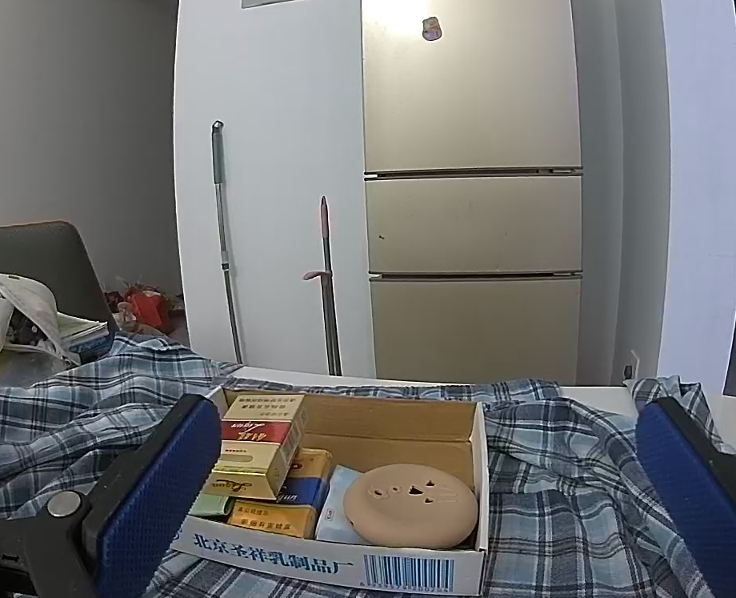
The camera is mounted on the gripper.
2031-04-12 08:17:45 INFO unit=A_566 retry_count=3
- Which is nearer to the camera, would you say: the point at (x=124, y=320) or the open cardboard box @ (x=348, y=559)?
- The open cardboard box @ (x=348, y=559)
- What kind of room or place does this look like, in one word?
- Home
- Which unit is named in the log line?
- The unit named in the log line is A_566.
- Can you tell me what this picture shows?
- An open cardboard box holding several small packets and a round tan object sits on plaid cloth between two blue gripper pads, with a refrigerator and two long-handled poles in the background.
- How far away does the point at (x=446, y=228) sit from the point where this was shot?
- 3.8 feet
